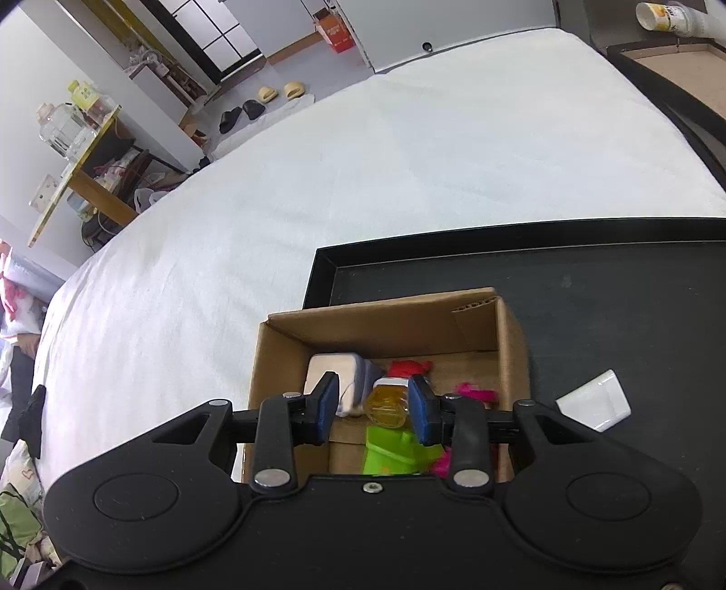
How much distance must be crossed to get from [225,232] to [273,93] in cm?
167.6

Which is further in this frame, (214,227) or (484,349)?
(214,227)

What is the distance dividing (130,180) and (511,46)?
4.988 ft

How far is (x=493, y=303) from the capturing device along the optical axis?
0.523 feet

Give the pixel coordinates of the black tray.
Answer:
(612, 290)

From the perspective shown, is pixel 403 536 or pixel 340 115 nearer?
pixel 403 536

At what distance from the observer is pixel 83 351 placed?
1.853ft

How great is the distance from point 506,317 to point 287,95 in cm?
184.6

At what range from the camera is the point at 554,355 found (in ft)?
0.706

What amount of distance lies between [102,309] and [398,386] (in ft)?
2.420

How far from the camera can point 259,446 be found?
0.068 metres

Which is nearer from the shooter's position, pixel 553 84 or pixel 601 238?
pixel 601 238

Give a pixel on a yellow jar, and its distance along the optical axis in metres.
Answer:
(387,402), 0.200 metres

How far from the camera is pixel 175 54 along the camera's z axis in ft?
6.772

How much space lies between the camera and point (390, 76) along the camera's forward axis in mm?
460

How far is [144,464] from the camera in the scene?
5.2 cm

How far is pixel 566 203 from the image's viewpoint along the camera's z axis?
0.849 ft

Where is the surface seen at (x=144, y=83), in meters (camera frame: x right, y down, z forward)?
(-1.835, -1.759, 1.828)

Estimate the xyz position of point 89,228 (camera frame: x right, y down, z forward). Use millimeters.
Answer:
(-1343, -350, 1156)
